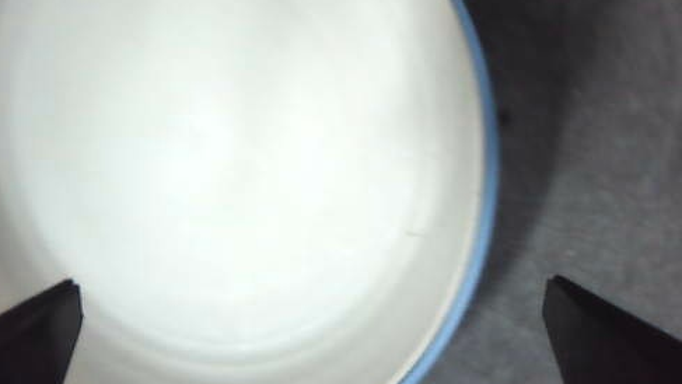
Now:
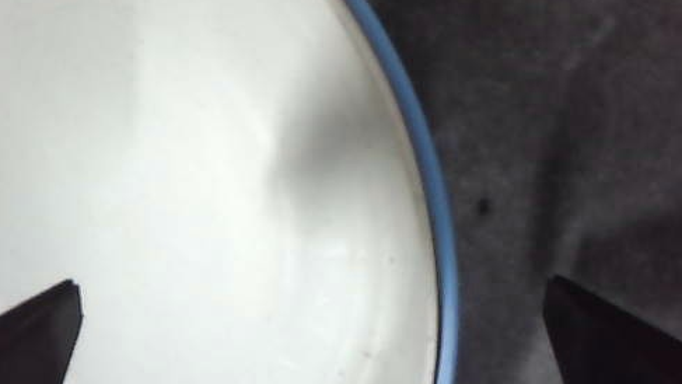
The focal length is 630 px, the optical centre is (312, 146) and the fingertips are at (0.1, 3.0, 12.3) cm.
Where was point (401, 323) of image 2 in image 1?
[443, 203]
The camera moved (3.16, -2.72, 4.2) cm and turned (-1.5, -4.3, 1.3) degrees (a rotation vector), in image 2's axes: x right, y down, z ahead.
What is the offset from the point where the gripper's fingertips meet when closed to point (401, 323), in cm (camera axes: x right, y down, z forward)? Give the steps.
In image 1: (443, 203)
Lens distortion: small
Corrected for the turn = (443, 203) rotated by (1.5, 4.3, -1.3) degrees = (494, 184)
Shift in y = 184 - 323 = -139 px
Pixels from centre = 184 - 146 = 38 px
Depth = (focal length * move down - pixels from centre * move ahead) / shift = (630 * (-2.72) - 38 * 4.2) / (-139) = (-1713.6 - 159.6) / (-139) = -1873.2 / (-139) = 13.5 cm
Right of the camera = (x - centre x) * depth / focal length = (401 - 312) * 13.5 / 630 = 1.9 cm
Down from the camera = (y - centre y) * depth / focal length = (323 - 146) * 13.5 / 630 = 3.8 cm
Offset = (right, down, depth) - fingertips = (1.9, 3.8, 13.5) - (0.1, 3.0, 12.3) = (1.8, 0.8, 1.2) cm
Between the fingers? maybe
